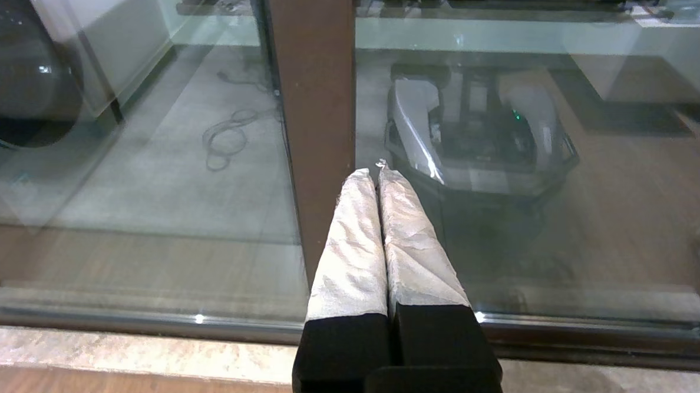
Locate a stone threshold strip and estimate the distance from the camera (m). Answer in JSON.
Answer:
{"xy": [140, 355], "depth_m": 0.996}

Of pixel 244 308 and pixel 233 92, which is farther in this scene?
pixel 244 308

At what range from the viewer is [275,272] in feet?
2.652

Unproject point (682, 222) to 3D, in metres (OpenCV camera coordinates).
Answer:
(0.605, 0.048, 0.700)

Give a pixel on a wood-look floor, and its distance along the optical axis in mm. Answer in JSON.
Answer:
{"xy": [628, 187], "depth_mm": 635}

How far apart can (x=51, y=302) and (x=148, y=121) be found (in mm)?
785

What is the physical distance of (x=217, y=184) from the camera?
2.030ft

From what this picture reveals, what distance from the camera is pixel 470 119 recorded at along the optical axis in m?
0.554

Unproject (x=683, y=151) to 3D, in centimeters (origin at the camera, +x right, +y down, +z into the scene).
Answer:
(49.5, -6.7, 57.3)

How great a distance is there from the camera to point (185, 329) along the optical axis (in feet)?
3.262

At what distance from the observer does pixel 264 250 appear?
0.746 m

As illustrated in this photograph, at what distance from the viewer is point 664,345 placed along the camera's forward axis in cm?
103.1

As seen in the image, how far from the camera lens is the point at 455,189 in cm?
66.0

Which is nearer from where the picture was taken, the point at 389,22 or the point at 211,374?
the point at 389,22

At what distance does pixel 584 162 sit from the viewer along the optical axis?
0.594 metres

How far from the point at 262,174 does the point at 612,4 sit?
494mm

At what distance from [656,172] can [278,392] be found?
90.3 cm

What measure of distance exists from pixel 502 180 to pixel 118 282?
2.846 feet

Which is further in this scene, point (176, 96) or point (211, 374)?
point (211, 374)

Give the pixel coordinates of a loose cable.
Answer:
(228, 131)
